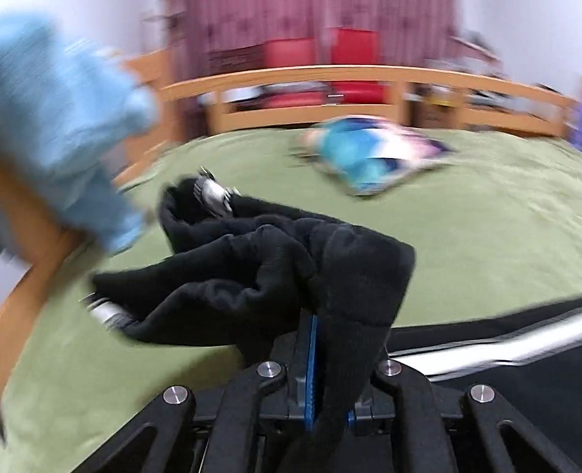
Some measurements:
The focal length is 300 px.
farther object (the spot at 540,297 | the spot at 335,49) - the spot at 335,49
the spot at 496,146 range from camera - 0.900 meters
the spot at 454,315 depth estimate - 0.361 meters
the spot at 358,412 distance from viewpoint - 0.065 meters
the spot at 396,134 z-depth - 0.726 meters
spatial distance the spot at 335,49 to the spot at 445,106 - 0.885 meters
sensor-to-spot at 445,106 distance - 1.592 meters
